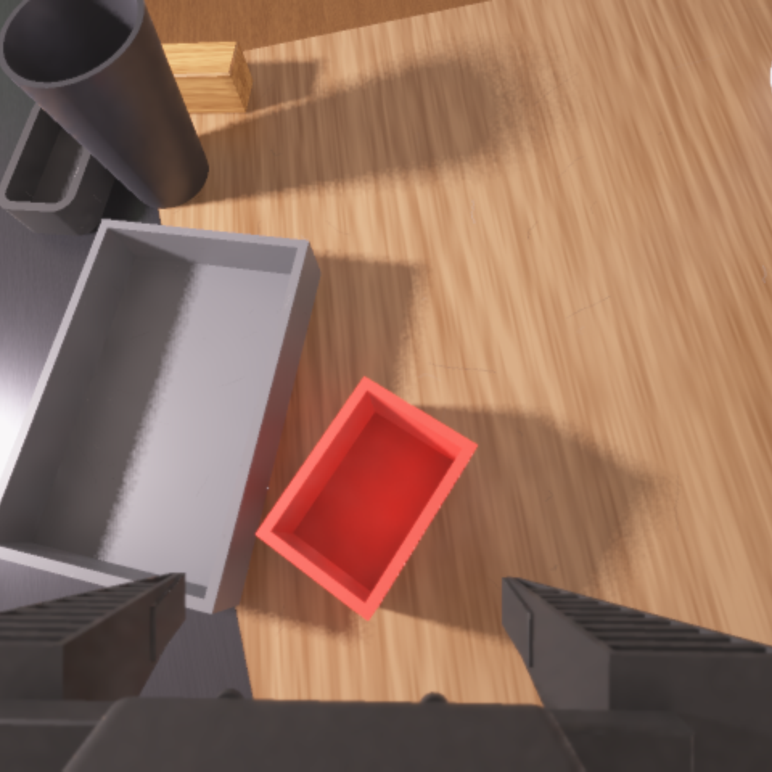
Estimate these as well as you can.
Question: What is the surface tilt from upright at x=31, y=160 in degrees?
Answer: 0

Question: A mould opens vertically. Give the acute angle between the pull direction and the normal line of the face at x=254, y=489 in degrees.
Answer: 90

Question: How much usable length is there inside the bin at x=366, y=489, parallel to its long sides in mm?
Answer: 69

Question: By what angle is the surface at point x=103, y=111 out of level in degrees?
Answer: 83

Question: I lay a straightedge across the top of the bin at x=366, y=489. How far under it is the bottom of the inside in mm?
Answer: 36

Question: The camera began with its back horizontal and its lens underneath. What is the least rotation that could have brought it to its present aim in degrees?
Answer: 18

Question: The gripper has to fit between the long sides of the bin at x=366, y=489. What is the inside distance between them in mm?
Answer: 45

